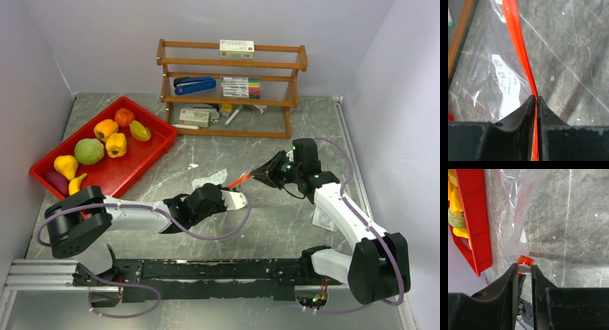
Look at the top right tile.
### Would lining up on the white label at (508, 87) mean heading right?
No

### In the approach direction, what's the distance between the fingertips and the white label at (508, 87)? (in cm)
7.6cm

